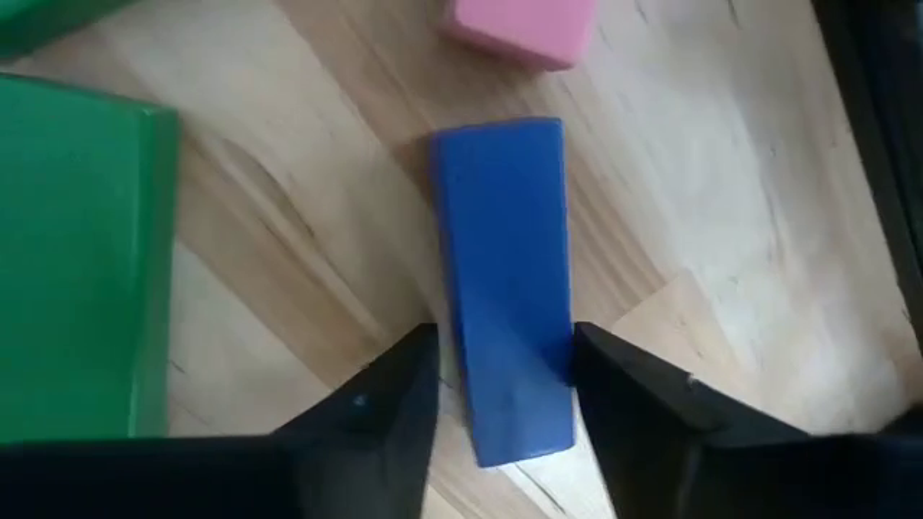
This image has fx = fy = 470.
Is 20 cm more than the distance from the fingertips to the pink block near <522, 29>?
yes

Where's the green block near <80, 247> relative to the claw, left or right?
That's left.

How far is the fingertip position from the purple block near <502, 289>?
The gap is 2.0 cm.

